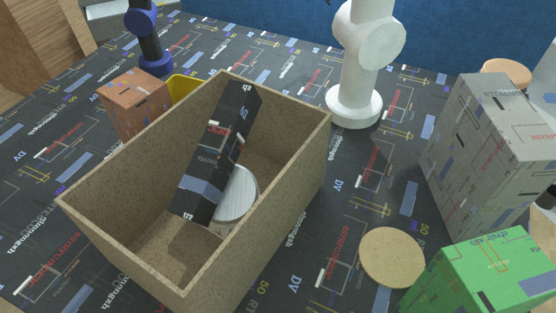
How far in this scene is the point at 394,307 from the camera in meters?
0.47

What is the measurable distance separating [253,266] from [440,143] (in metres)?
0.35

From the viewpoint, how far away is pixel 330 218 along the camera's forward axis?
56.2 centimetres

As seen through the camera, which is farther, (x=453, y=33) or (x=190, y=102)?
(x=453, y=33)

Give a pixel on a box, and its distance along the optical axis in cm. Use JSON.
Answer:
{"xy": [216, 153], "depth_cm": 40.8}

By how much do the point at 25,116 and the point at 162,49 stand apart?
32.5 centimetres

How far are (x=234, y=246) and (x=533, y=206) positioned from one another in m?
1.48

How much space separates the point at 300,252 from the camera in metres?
0.52

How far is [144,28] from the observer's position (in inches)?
28.70

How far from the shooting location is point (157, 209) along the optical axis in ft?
1.81

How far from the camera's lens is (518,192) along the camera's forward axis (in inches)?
16.92

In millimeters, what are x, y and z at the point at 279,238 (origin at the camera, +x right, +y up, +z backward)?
(2, -123, -513)

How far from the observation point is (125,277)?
50.1 cm

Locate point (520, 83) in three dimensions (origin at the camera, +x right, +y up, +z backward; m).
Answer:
(0.392, 0.118, -0.552)

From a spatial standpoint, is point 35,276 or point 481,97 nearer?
point 481,97

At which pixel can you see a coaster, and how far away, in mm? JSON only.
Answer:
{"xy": [391, 258], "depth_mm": 512}

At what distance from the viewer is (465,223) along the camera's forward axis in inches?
19.43

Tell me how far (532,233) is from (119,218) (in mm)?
1463

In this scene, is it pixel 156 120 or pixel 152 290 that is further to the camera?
pixel 156 120
